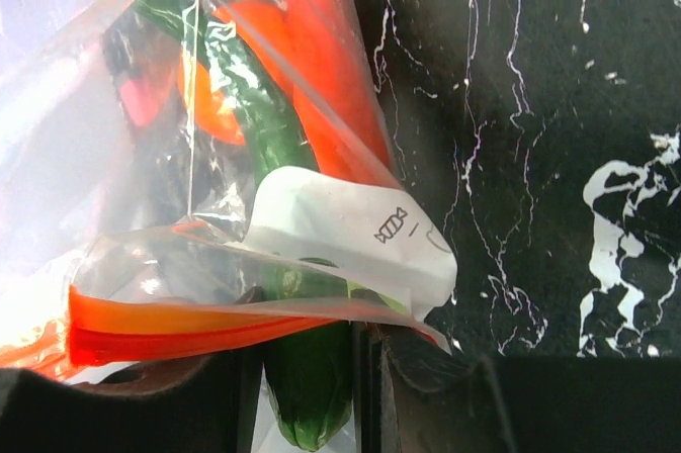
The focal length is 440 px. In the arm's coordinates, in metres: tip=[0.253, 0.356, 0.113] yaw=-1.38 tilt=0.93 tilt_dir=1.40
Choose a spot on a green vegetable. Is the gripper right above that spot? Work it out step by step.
Green vegetable: pixel (309, 389)
Going straight down, the gripper lands at: (477, 210)
Error right in the picture ≈ 0.027 m, ignoring height (the point only appears left of the landing spot because of the viewpoint)
Error up in the picture ≈ -0.005 m
Picture right, in the arm's axes = (cos(yaw), sin(yaw)) = (cos(-1.38), sin(-1.38)) = (0.190, -0.982)
Picture up, in the arm's axes = (-sin(yaw), cos(yaw)) = (0.982, 0.190)
Move = error right * picture right + error up * picture up = 0.027 * (0.190, -0.982) + (-0.005) * (0.982, 0.190) = (0.000, -0.027) m
New position = tip + move = (0.253, 0.356) + (0.000, -0.027) = (0.253, 0.329) m
Distance to move = sqrt(0.000^2 + (-0.027)^2) = 0.027 m
Lined up (within 0.02 m)? 0.027 >= 0.02, so no
